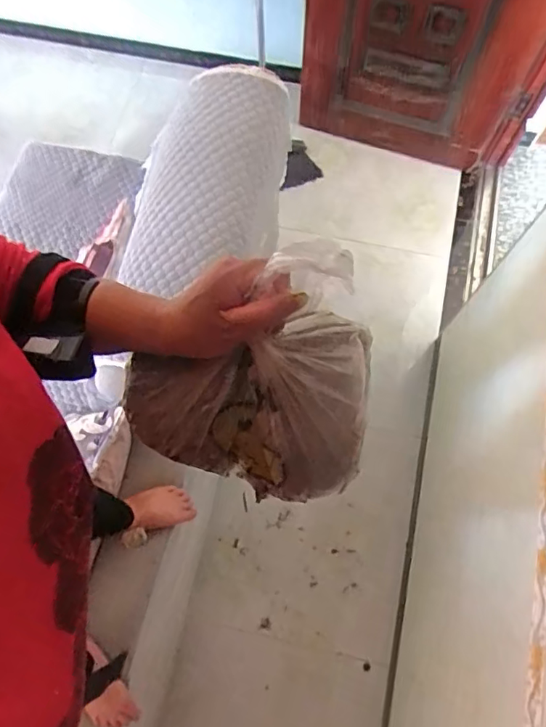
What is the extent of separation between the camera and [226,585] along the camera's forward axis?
6.388 ft

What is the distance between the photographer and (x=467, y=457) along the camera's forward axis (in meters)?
1.615

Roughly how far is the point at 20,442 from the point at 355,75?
87.29 inches

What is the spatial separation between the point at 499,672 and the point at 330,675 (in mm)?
698

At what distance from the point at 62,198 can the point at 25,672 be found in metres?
1.857

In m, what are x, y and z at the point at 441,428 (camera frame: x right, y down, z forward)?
(0.559, 0.216, 1.765)

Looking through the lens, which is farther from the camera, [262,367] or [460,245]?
[460,245]

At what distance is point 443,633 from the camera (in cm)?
148.5

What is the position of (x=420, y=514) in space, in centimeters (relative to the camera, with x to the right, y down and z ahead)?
(48.7, 49.9, 174.8)

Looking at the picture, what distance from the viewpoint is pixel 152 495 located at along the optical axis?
3.926 ft

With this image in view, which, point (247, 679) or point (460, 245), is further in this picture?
point (460, 245)

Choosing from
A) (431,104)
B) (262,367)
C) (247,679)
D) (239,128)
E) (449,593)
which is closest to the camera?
(262,367)

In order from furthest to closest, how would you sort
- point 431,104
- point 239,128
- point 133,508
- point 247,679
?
point 431,104 > point 247,679 > point 239,128 > point 133,508

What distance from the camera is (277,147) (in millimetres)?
1380

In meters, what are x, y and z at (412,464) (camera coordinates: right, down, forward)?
(0.494, 0.358, 1.874)

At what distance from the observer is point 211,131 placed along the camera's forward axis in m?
1.323

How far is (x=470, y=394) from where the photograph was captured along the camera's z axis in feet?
5.332

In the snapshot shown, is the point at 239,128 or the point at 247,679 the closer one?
the point at 239,128

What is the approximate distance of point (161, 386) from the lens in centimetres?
40.9

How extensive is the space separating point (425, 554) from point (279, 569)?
0.579 meters

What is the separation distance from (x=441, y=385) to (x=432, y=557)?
0.559 m

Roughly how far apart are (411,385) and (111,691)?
1786 millimetres

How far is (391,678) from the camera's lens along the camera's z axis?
1.585 meters
